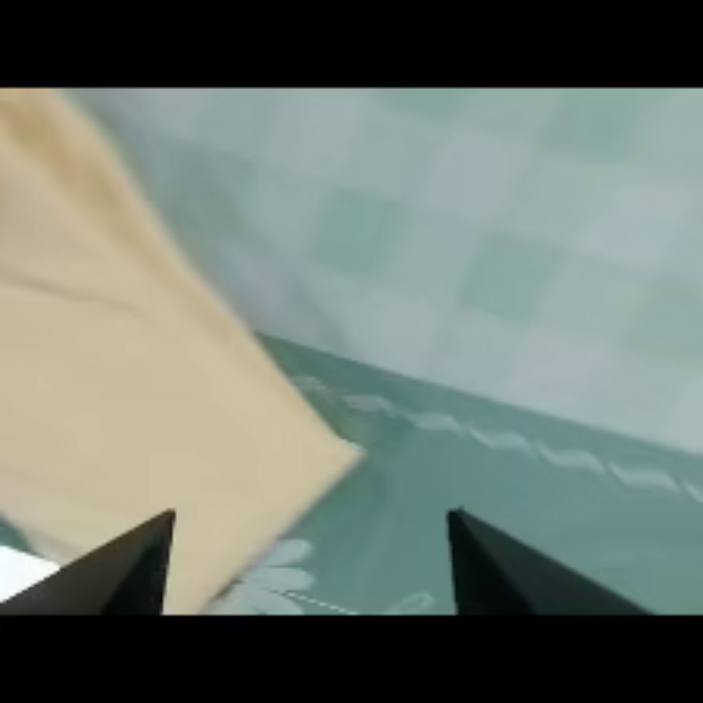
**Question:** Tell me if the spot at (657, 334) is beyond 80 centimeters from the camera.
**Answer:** nope

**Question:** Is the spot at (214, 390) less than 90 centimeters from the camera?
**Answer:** yep

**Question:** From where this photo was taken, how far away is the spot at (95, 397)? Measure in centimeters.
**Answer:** 40.1

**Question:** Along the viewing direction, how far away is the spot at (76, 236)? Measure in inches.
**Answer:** 15.1

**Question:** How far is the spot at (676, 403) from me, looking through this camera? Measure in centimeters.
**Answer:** 33.4

